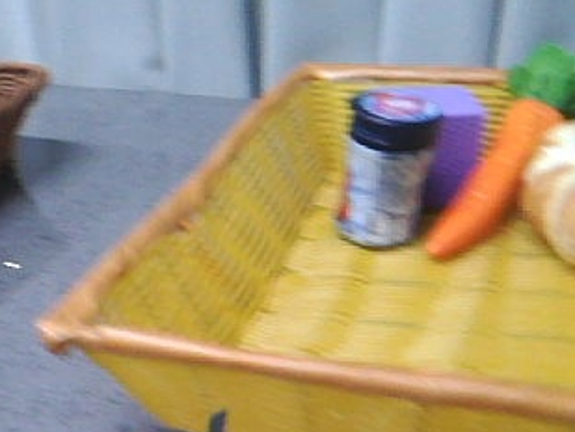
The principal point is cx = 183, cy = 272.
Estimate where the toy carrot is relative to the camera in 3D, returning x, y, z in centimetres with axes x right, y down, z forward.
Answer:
(22.7, -11.3, 57.0)
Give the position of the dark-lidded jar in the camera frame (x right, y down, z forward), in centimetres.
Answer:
(11.0, -7.7, 47.9)
